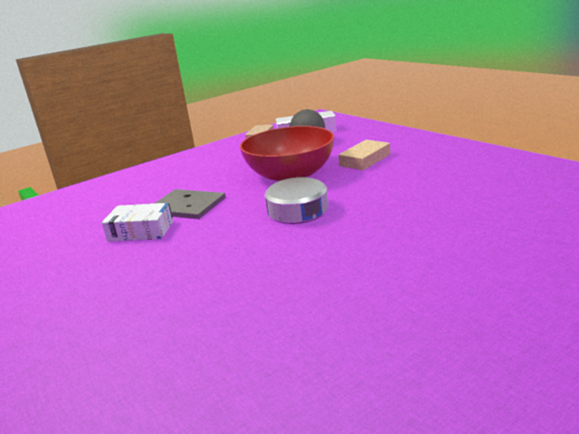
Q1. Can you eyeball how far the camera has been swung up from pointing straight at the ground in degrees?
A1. 65

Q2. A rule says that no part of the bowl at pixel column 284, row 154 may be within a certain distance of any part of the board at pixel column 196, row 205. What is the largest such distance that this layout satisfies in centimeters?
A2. 5.9

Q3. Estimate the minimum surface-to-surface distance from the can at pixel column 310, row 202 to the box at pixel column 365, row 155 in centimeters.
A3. 12.5

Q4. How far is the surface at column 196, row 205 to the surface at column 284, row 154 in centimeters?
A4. 20.9

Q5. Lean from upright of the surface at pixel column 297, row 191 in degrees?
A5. 90

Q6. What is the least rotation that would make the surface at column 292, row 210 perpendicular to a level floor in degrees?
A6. 0

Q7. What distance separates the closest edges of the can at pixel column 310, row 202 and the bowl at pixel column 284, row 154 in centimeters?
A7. 3.5

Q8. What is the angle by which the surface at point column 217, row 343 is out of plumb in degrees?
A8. 90

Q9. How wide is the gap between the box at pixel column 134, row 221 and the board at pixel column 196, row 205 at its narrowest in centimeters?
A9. 1.3

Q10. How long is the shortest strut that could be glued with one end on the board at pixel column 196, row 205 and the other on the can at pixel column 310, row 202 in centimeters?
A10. 8.8

